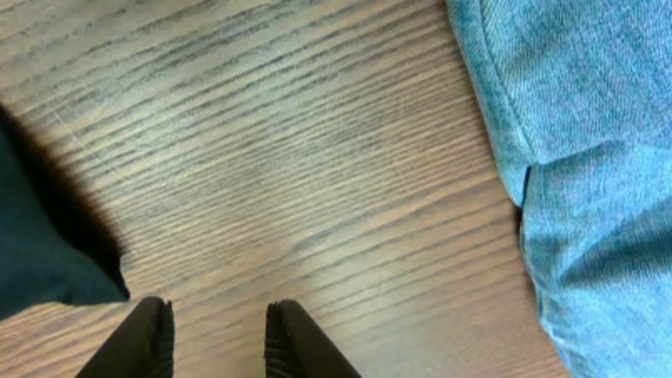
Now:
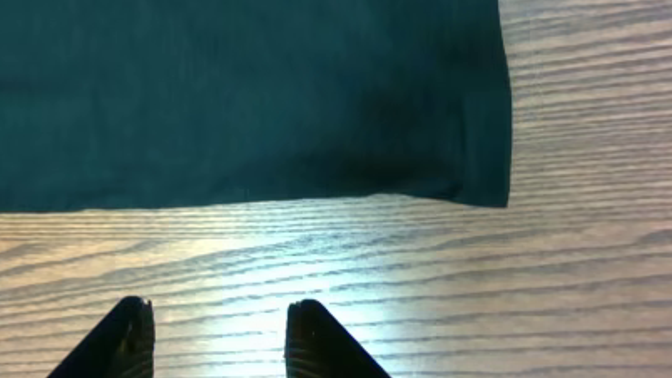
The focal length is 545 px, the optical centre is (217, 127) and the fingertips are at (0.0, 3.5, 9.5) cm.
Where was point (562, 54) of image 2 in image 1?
[114, 124]
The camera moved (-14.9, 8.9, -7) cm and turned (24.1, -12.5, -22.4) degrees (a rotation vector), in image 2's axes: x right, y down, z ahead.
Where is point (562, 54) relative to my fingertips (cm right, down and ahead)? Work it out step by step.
In image 1: (114, 124)
Lens distortion: small
Corrected for the turn = (114, 124) rotated by (-24.1, 12.5, 22.4) degrees = (192, 340)
Shift in x = 192 - 562 = -370 px
Pixels from centre = 192 - 217 = -25 px
Depth = (focal length * move right - pixels from centre * move ahead) / shift = (545 * (-14.9) - (-25) * (-7)) / (-370) = (-8120.5 - 175) / (-370) = -8295.5 / (-370) = 22.4 cm
Right of the camera ≈ 14.4 cm
Down from the camera ≈ -3.1 cm
From the fingertips = (right, down, depth) - fingertips = (14.4, -3.1, 22.4) - (0.0, 3.5, 9.5) = (14.4, -6.6, 12.9) cm
Between the fingers? no
